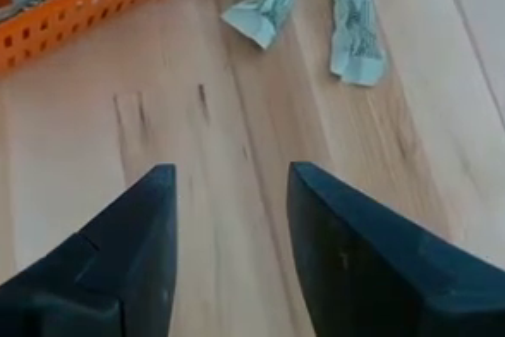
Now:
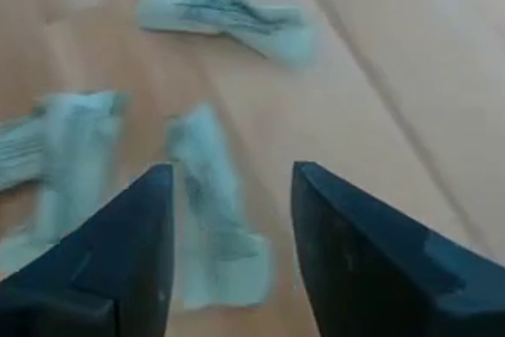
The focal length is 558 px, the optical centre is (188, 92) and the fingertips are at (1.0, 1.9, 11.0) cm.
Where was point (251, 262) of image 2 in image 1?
[376, 62]
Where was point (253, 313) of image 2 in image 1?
[369, 91]
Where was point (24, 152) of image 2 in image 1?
out of view
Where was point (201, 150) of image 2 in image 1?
out of view
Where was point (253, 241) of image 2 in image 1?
[380, 51]
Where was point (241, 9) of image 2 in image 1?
out of view
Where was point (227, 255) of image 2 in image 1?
[364, 53]
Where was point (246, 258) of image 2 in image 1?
[374, 59]
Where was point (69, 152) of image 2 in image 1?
out of view
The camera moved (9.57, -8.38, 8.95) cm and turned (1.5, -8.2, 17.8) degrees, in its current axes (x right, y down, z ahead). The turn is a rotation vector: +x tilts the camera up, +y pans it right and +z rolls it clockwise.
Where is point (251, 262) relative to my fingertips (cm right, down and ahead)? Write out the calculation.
In image 1: (376, 62)
Lens distortion: small
Without the rotation = (376, 62) rotated by (-1.5, 8.2, -17.8) degrees = (451, 3)
Disparity in y = 3 - 262 = -259 px
Pixels from centre = 3 - 92 = -89 px
Depth = (focal length · move down - pixels from centre · move ahead) / disparity = (558 · (-8.38) - (-89) · 8.95) / (-259) = (-4676.04 - (-796.55)) / (-259) = -3879.49 / (-259) = 15.0 cm
Right of the camera = (x - centre x) · depth / focal length = (251 - 188) · 15.0 / 558 = 1.7 cm
Down from the camera = (y - centre y) · depth / focal length = (262 - 92) · 15.0 / 558 = 4.6 cm
Offset = (right, down, depth) - fingertips = (1.7, 4.6, 15.0) - (1.0, 1.9, 11.0) = (0.7, 2.7, 4.0) cm
Would the fingertips close on that exact spot? no
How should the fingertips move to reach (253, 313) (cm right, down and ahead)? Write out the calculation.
In image 1: (369, 91)
Lens distortion: small
Without the rotation = (369, 91) rotated by (-1.5, 8.2, -17.8) degrees = (453, 34)
Disparity in y = 34 - 313 = -279 px
Pixels from centre = 34 - 92 = -58 px
Depth = (focal length · move down - pixels from centre · move ahead) / disparity = (558 · (-8.38) - (-58) · 8.95) / (-279) = (-4676.04 - (-519.1)) / (-279) = -4156.94 / (-279) = 14.9 cm
Right of the camera = (x - centre x) · depth / focal length = (253 - 188) · 14.9 / 558 = 1.7 cm
Down from the camera = (y - centre y) · depth / focal length = (313 - 92) · 14.9 / 558 = 5.9 cm
Offset = (right, down, depth) - fingertips = (1.7, 5.9, 14.9) - (1.0, 1.9, 11.0) = (0.7, 4.0, 3.9) cm
Would the fingertips close on that exact spot? no
